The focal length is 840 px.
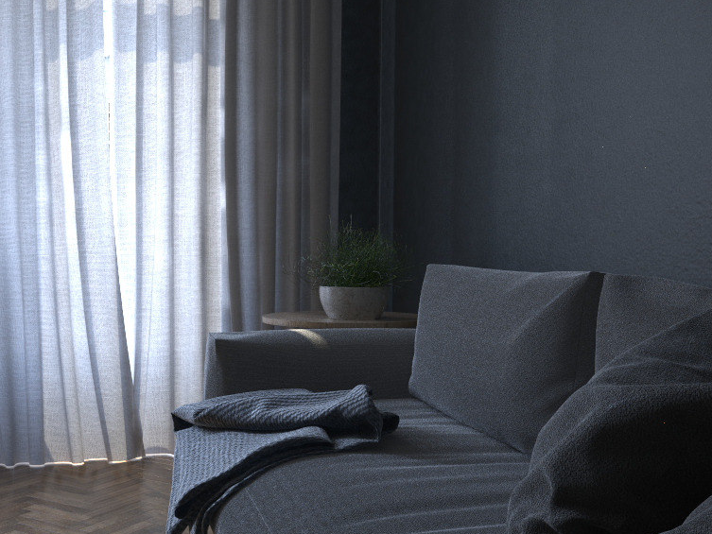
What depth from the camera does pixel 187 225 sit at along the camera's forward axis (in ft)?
11.1

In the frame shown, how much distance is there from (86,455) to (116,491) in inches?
19.6

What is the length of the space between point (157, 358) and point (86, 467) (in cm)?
50

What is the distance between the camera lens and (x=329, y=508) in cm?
137

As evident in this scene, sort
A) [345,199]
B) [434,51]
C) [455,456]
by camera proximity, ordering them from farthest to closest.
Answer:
[345,199] > [434,51] > [455,456]

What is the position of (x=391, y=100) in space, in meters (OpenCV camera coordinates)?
(0.16, -0.72, 3.66)

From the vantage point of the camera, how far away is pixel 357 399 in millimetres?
1753

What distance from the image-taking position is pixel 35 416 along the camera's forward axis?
319 centimetres

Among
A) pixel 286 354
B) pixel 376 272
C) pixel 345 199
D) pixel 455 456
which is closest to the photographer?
pixel 455 456

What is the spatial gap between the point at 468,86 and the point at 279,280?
1.17 meters

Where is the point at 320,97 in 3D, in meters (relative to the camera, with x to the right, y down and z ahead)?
(-0.15, -0.71, 3.52)

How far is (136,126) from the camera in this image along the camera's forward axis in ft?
10.9

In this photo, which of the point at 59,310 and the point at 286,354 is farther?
the point at 59,310

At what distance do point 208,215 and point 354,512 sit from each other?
2231 millimetres

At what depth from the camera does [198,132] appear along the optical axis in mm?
3426

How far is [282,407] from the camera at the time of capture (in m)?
1.90

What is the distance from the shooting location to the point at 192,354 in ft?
11.2

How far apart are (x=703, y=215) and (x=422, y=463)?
76 cm

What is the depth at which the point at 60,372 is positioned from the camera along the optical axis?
10.6ft

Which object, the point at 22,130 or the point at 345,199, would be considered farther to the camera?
the point at 345,199

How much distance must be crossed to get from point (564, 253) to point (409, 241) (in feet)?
4.04

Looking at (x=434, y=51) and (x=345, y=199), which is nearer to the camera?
(x=434, y=51)

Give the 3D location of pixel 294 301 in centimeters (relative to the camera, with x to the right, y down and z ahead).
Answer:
(-26, 15, 348)
